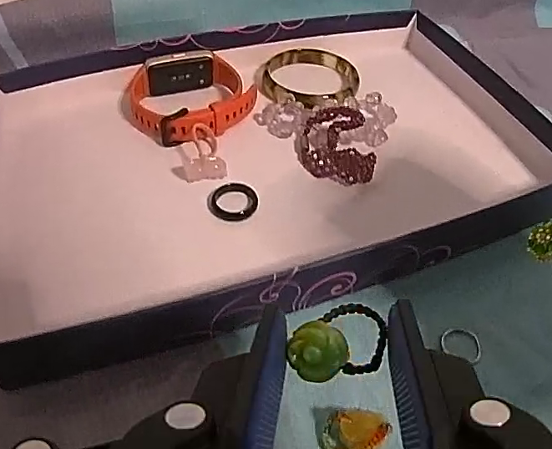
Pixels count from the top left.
Query: Tell me the distance from the camera to the amber pendant at column 353, row 431.
Result: 16.7 cm
Query: Please tell me the depth of the spot at pixel column 23, row 200 as seen from the camera.
Result: 24.1 cm
Query: Estimate, in the real 3D scene, the distance from the dark blue tray at column 414, row 262 to the spot at pixel column 23, row 200.
Result: 19.2 cm
Query: please estimate depth for the dark blue tray at column 414, row 262
Result: 21.5 cm
Query: Which of the spot at pixel column 108, row 204 and the spot at pixel column 231, row 332 is the camera farther from?
Result: The spot at pixel column 108, row 204
Query: How far is the spot at pixel column 434, row 338 from where the picture was taken?
Result: 20.2 cm
Query: How much distance separates the camera from the spot at pixel column 197, row 422?
Result: 8.1 cm
Query: Of the spot at pixel column 482, row 286 and the spot at pixel column 122, row 109, which is a longer way from the camera?
Result: The spot at pixel column 122, row 109
